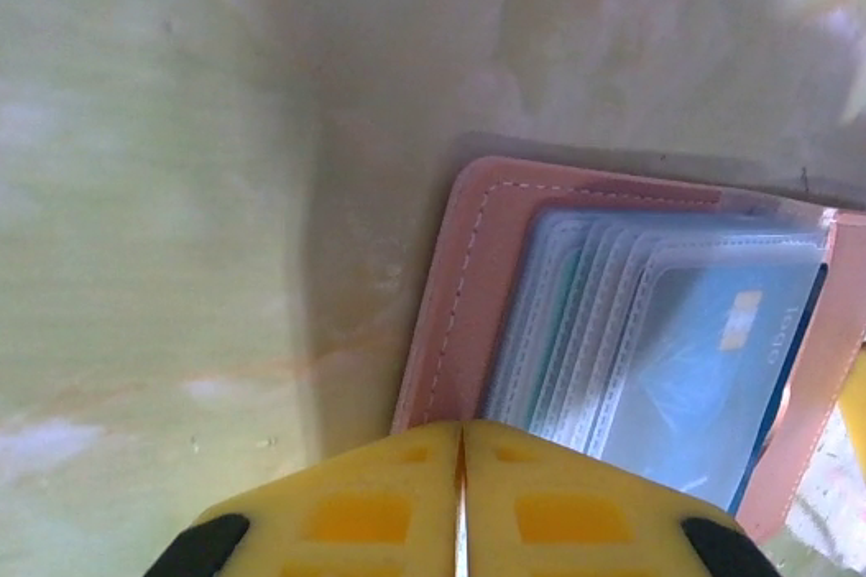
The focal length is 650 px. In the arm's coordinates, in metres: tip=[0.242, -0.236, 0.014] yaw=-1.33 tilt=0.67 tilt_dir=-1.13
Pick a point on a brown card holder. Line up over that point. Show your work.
Brown card holder: pixel (497, 198)
Going straight down, the gripper lands at: (462, 411)
Error right in the picture ≈ 0.005 m
Error up in the picture ≈ 0.033 m
Picture right, in the arm's axes = (cos(yaw), sin(yaw)) = (cos(-1.33), sin(-1.33)) = (0.238, -0.971)
Picture up, in the arm's axes = (-sin(yaw), cos(yaw)) = (0.971, 0.238)
Move = error right × picture right + error up × picture up = 0.005 × (0.238, -0.971) + 0.033 × (0.971, 0.238) = (0.033, 0.003) m
New position = tip + move = (0.242, -0.236) + (0.033, 0.003) = (0.275, -0.233) m
Distance to move = √(0.033² + 0.003²) = 0.033 m
Lined up already (within 0.02 m)? 0.033 ≥ 0.02, so no
